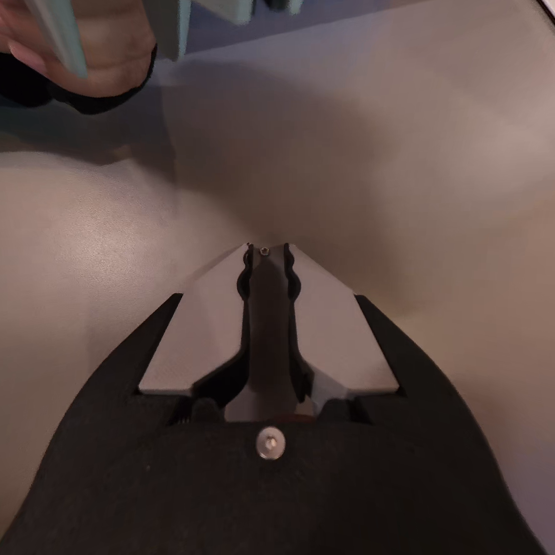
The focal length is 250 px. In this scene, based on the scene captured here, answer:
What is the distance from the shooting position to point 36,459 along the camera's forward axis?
12.9 centimetres

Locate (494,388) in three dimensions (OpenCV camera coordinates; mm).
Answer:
(126, 64, 153)

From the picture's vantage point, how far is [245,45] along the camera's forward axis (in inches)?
7.02

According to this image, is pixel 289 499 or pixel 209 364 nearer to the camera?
pixel 289 499

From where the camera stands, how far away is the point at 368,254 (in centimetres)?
16.1

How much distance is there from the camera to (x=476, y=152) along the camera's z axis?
0.178 m

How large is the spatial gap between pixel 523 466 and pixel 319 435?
0.175 m

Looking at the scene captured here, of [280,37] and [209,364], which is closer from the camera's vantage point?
[209,364]

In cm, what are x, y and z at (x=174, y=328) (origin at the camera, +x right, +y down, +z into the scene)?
(-3.3, 1.6, 8.0)

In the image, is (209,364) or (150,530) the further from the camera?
(209,364)

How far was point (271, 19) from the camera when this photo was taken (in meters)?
0.184

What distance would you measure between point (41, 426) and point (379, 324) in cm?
17.7

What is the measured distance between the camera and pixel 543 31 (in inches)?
7.87

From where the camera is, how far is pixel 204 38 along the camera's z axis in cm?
17.7

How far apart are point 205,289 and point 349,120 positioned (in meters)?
0.159

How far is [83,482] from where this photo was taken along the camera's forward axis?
0.156ft

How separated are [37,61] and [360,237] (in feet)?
0.574
